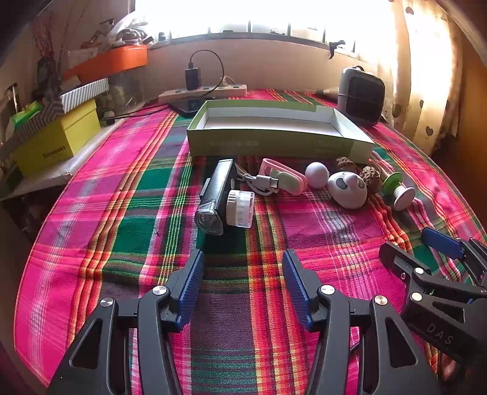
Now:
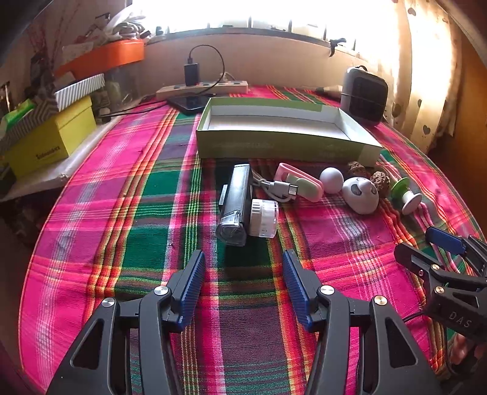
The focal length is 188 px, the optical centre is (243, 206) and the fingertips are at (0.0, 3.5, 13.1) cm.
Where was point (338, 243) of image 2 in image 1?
[318, 235]
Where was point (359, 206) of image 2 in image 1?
[345, 200]
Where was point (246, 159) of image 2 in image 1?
[235, 156]
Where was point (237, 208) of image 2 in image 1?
[214, 197]
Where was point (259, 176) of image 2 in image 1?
[244, 171]
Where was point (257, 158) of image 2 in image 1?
[246, 156]
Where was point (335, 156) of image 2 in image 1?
[328, 154]
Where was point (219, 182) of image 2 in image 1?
[206, 177]
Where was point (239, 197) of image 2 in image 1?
[218, 188]
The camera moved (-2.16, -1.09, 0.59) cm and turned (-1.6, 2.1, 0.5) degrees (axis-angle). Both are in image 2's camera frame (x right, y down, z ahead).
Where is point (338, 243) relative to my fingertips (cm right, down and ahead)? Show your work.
In image 1: (318, 235)
Lens distortion: too large to triangulate
Depth ≈ 13.6 cm
Right of the camera ≈ 7.6 cm
Down from the camera ≈ 3.0 cm
Offset = (right, down, depth) − fingertips = (7.6, 3.0, 13.6) − (0.0, 3.5, 13.1) = (7.6, -0.5, 0.5) cm
Between the fingers? no
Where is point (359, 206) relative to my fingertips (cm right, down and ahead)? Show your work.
In image 1: (345, 200)
Lens distortion: too large to triangulate
Depth ≈ 15.5 cm
Right of the camera ≈ 11.0 cm
Down from the camera ≈ 0.0 cm
Offset = (right, down, depth) − fingertips = (11.0, 0.0, 15.5) − (0.0, 3.5, 13.1) = (11.0, -3.5, 2.4) cm
Between the fingers? no
